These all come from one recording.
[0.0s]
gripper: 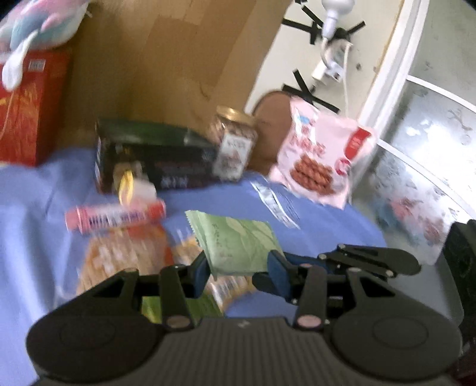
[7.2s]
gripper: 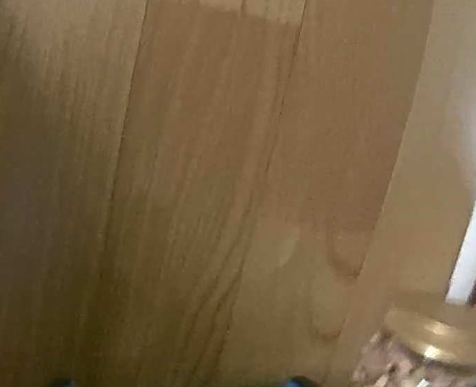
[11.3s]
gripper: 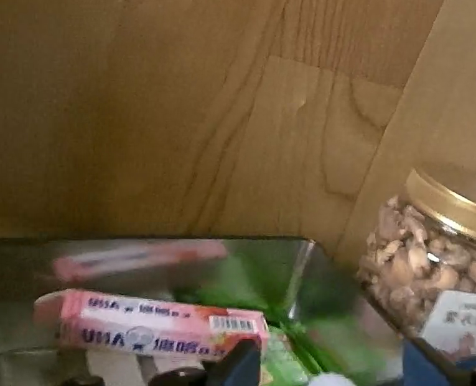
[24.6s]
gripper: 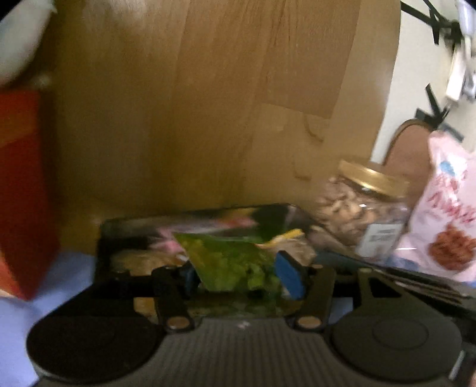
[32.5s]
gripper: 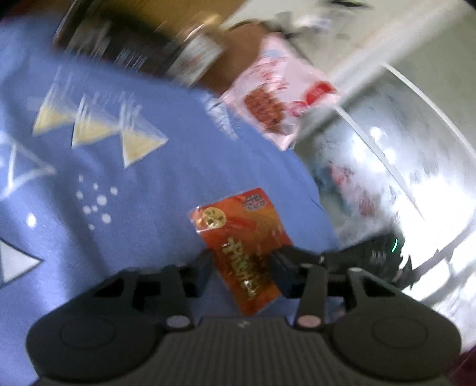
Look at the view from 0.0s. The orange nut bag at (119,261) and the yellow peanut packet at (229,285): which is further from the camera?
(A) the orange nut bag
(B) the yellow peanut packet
B
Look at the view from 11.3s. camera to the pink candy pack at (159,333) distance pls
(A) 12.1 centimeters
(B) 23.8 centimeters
B
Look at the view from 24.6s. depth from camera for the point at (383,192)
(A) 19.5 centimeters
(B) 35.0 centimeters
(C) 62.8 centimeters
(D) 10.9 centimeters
A
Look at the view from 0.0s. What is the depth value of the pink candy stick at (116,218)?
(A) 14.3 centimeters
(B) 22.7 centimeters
B
